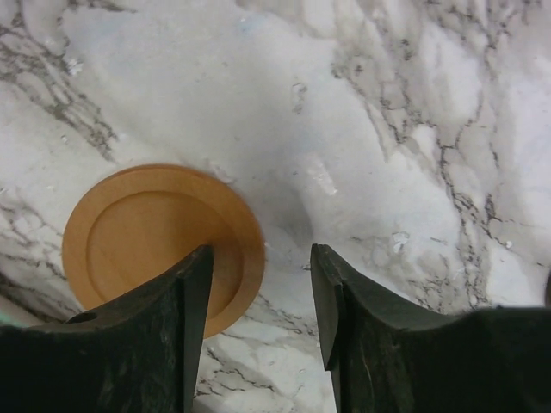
Q1. Identify whichever of point (x=151, y=312) and point (x=358, y=185) lies farther from the camera.
A1. point (x=358, y=185)

Q2. How far off is point (x=151, y=114) from whoever took this picture?
A2. 138 mm

Q3. Quick one: depth of point (x=454, y=210)?
A3. 165 mm

